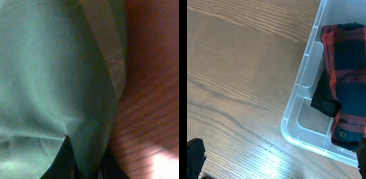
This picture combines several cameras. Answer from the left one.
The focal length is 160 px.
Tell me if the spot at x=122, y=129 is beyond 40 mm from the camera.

Yes

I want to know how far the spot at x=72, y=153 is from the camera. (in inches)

That's 3 in.

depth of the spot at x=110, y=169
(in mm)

I'd estimate 58 mm.

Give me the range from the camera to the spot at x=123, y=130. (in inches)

Its depth is about 4 in.

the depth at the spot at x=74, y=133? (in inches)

3 in, roughly.

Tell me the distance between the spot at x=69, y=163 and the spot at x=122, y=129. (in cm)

The distance is about 5 cm.

